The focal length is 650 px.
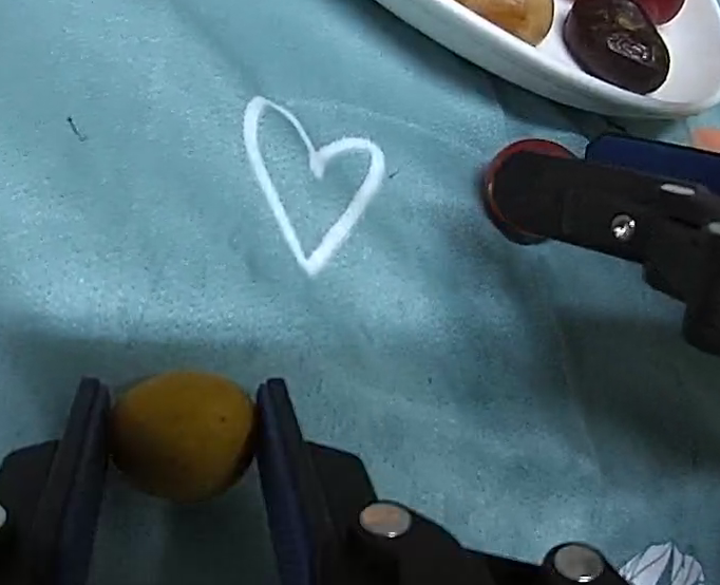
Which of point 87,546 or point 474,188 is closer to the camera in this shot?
point 87,546

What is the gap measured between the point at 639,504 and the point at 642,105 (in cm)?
12.0

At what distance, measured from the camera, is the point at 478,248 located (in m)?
0.183

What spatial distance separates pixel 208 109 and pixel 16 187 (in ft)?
0.180

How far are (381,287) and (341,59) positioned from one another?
74mm

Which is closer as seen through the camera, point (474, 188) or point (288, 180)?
point (288, 180)

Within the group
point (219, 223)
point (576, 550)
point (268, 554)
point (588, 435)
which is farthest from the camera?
point (588, 435)

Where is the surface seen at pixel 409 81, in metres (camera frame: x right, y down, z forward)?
(0.017, -0.065, 0.197)

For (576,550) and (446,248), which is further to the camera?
(446,248)

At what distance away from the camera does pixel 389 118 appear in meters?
0.188

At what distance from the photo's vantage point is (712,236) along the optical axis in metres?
0.098

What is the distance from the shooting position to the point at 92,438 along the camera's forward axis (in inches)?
3.76

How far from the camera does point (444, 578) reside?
7.4cm

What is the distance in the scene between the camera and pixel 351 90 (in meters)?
0.186

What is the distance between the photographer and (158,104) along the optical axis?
157mm

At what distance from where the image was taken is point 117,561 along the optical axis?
11.4 centimetres

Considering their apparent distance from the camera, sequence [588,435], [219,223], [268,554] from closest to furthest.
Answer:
[268,554] < [219,223] < [588,435]

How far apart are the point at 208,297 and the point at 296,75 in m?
0.075

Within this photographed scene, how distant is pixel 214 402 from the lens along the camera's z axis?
110 mm

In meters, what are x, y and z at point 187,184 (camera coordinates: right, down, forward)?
(-0.042, -0.026, 0.153)

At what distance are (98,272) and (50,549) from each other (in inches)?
3.01

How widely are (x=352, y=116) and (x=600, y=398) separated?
109 millimetres

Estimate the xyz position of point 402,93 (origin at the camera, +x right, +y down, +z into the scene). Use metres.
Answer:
(0.015, -0.060, 0.194)
